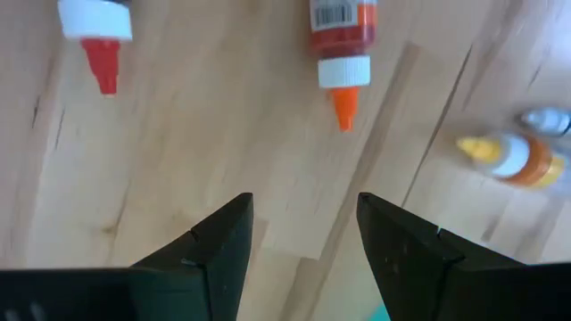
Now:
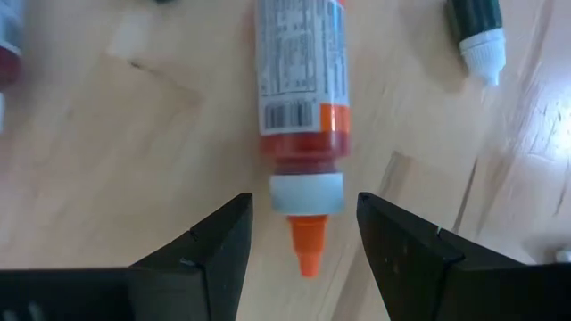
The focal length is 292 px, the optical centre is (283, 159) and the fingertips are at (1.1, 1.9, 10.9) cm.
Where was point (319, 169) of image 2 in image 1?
[353, 53]
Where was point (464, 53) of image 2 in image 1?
out of view
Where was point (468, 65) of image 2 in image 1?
out of view
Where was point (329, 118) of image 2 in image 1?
[363, 14]
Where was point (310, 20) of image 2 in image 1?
out of view
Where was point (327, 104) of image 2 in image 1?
[361, 4]
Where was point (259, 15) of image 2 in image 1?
out of view
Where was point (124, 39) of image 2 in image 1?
out of view
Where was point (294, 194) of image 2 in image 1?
[335, 72]
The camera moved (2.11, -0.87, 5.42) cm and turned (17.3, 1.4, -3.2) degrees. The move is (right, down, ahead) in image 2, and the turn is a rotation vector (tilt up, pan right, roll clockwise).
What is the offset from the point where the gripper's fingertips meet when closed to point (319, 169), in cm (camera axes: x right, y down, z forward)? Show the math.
Same point in image 1: (353, 53)
Lens distortion: small
Without the rotation = (353, 53) rotated by (-17.3, -1.4, 3.2) degrees = (345, 149)
Parallax in x = 345 - 319 = 26 px
Pixels from centre = 345 - 283 = 62 px
Depth = (focal length * move right - pixels from centre * move ahead) / parallax = (292 * 2.11 - 62 * 5.42) / 26 = (616.12 - 336.04) / 26 = 280.08 / 26 = 10.8 cm
Right of the camera = (x - centre x) * depth / focal length = (319 - 283) * 10.8 / 292 = 1.3 cm
Down from the camera = (y - centre y) * depth / focal length = (169 - 159) * 10.8 / 292 = 0.4 cm
Offset = (right, down, depth) - fingertips = (1.3, 0.4, 10.8) - (1.1, 1.9, 10.9) = (0.2, -1.5, -0.1) cm
Between the fingers? maybe
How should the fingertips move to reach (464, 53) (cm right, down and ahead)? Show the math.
Same point in image 1: out of view, so can't triangulate
Depth ≈ 13.6 cm
Right of the camera = (x - centre x) * depth / focal length = (464 - 283) * 13.6 / 292 = 8.4 cm
Down from the camera = (y - centre y) * depth / focal length = (53 - 159) * 13.6 / 292 = -4.9 cm
Offset = (right, down, depth) - fingertips = (8.4, -4.9, 13.6) - (1.1, 1.9, 10.9) = (7.3, -6.8, 2.7) cm
Between the fingers? no
